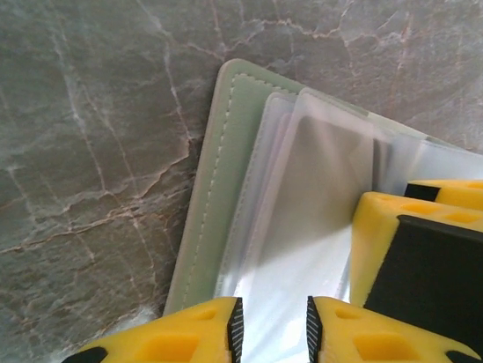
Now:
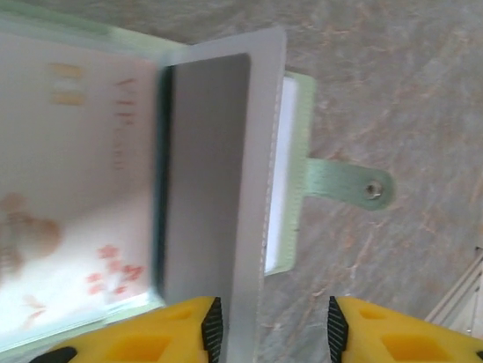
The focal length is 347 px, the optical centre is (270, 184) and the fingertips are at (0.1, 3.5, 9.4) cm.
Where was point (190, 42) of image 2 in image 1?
[422, 113]
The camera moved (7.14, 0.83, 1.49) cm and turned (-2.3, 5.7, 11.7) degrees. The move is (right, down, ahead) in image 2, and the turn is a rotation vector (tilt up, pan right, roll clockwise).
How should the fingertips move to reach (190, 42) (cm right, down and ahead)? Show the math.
Same point in image 1: (422, 113)
Lens distortion: small
Without the rotation = (422, 113) rotated by (2.3, -5.7, -11.7) degrees = (366, 76)
Disparity in x = 366 - 190 = 176 px
Pixels from centre = 366 - 270 = 96 px
Depth = (focal length × move right - pixels from centre × move ahead) / disparity = (347 × 7.14 - 96 × 1.49) / 176 = (2477.58 - 143.04) / 176 = 2334.54 / 176 = 13.3 cm
Right of the camera = (x - centre x) × depth / focal length = (190 - 270) × 13.3 / 347 = -3.1 cm
Down from the camera = (y - centre y) × depth / focal length = (42 - 184) × 13.3 / 347 = -5.4 cm
Offset = (right, down, depth) - fingertips = (-3.1, -5.4, 13.3) - (0.1, 3.5, 9.4) = (-3.2, -8.9, 3.9) cm
Is that point where the fingertips would close? no
